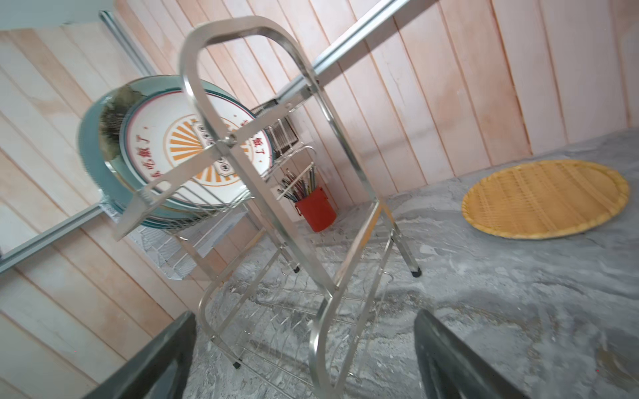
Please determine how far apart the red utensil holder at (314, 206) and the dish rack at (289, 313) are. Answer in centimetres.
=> Looks like 28.7 centimetres.
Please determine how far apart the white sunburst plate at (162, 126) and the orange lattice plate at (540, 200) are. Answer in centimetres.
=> Looks like 56.1 centimetres.
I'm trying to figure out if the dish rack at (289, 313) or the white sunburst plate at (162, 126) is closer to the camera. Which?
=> The nearer one is the white sunburst plate.
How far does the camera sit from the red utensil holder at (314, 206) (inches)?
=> Roughly 26.5 inches.
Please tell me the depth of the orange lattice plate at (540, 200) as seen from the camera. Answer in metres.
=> Somewhere near 0.348 metres.
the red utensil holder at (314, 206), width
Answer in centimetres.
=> Close to 8.5 centimetres.
